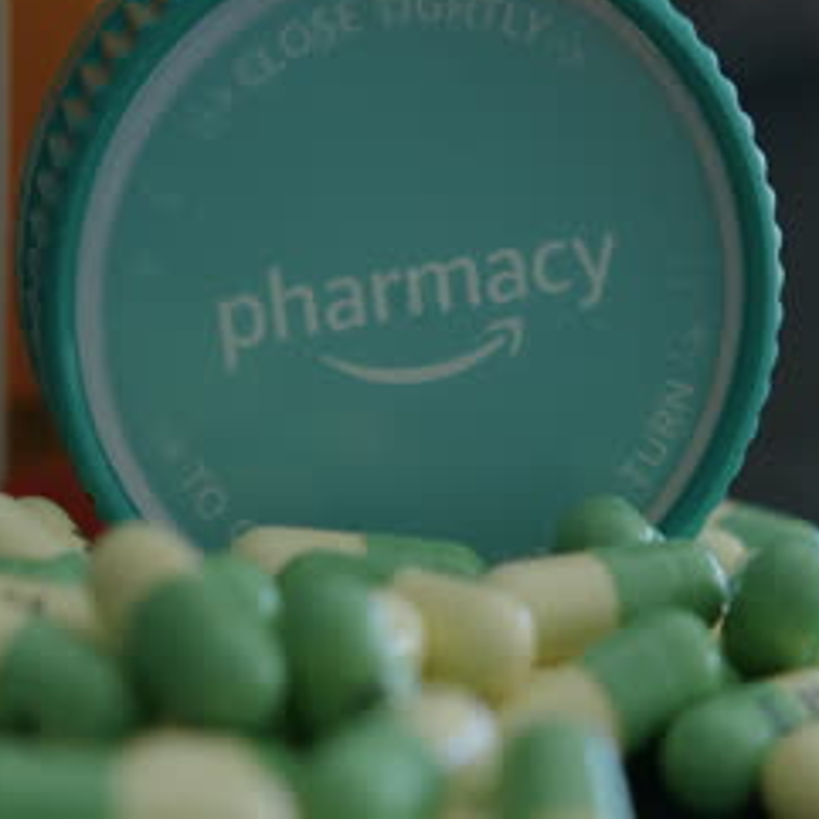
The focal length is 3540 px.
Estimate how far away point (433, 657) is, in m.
0.196
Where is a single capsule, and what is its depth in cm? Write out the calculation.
Pixel: (358, 545)
Edges: (236, 542), (484, 562)
Apparent span = sqrt((484 - 236)^2 + (562 - 542)^2) = 249 px
True span: about 1.5 cm
Distance = focal length * true span / apparent span = 3540 * 1.5 / 249 = 21.3 cm
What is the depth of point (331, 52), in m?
0.222
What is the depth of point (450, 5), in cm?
22.2
